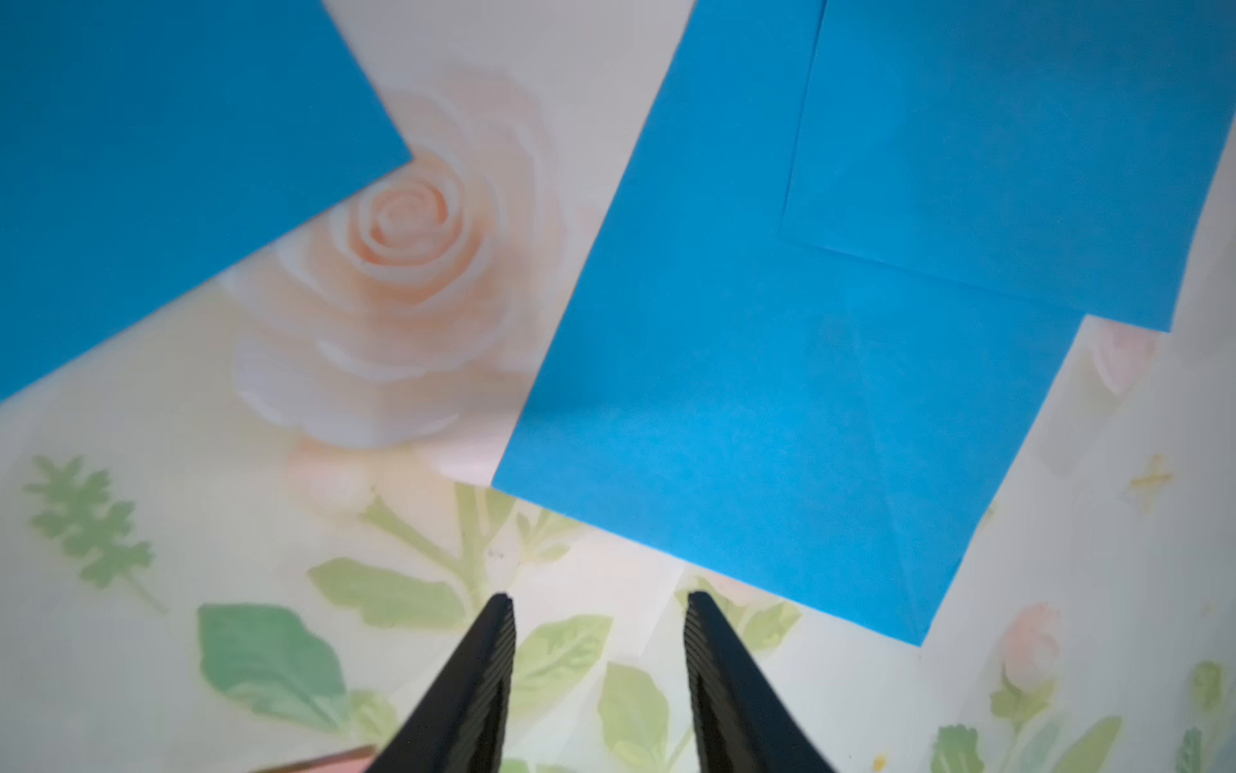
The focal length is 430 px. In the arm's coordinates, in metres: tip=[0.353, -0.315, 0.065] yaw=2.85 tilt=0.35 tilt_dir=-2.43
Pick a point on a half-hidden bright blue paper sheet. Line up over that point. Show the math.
Half-hidden bright blue paper sheet: at (195, 124)
Spot straight below the gripper: (578, 513)
Offset right in the image ~ -0.091 m
Offset up in the image ~ 0.104 m
Image right, in the arm's axes = (cos(yaw), sin(yaw)) = (cos(2.85), sin(2.85)) = (-0.958, 0.287)
Image up, in the arm's axes = (-sin(yaw), cos(yaw)) = (-0.287, -0.958)
Move = offset right * image right + offset up * image up = -0.091 * (-0.958, 0.287) + 0.104 * (-0.287, -0.958) = (0.057, -0.126) m
New position = tip + move = (0.353, -0.315) + (0.057, -0.126) = (0.410, -0.441) m
Length of the move = sqrt(0.057**2 + (-0.126)**2) = 0.138 m
Lined up to begin with (within 0.02 m)? 0.138 >= 0.02, so no
